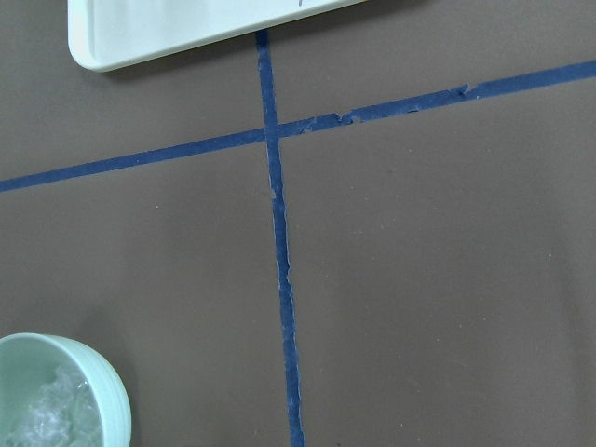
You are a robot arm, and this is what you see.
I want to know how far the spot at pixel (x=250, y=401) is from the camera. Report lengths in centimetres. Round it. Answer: 30 centimetres
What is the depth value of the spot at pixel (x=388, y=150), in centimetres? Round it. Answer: 29 centimetres
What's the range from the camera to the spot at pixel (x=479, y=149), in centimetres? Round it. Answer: 27 centimetres
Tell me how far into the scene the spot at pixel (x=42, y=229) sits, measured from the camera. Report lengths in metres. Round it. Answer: 0.37 metres
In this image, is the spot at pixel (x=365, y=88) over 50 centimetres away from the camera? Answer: No
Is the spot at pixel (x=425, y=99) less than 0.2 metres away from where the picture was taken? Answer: No
